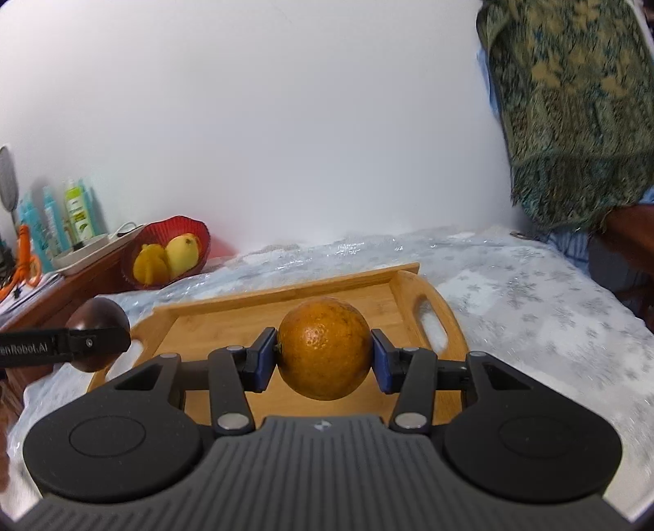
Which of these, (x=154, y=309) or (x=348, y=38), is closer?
(x=154, y=309)

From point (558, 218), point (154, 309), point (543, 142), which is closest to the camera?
point (154, 309)

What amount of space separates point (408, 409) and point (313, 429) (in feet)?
0.075

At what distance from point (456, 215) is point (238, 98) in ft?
1.877

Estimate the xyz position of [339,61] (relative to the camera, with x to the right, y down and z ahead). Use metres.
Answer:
(0.033, -0.428, 0.554)

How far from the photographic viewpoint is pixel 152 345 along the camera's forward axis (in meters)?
0.332

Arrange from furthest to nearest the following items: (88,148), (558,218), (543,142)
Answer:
1. (88,148)
2. (558,218)
3. (543,142)

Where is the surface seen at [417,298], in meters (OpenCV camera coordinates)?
(0.096, 0.039, 0.301)

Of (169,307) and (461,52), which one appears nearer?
(169,307)

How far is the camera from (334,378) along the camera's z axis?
113 millimetres

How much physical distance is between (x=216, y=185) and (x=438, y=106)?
1.793 feet

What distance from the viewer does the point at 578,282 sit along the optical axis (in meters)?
0.304

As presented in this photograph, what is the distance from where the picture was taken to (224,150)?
655 mm

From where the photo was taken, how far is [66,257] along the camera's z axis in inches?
19.08

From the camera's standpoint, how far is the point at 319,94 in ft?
1.931

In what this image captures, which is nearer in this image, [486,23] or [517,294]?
[517,294]

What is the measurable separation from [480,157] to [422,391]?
67.8cm

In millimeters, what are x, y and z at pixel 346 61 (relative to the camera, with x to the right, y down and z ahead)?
(47, -429, 553)

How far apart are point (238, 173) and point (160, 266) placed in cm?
28.3

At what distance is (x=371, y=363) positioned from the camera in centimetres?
12.4

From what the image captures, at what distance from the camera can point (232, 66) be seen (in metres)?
0.574

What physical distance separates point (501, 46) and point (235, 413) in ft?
2.462

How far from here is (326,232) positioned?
70.9 cm
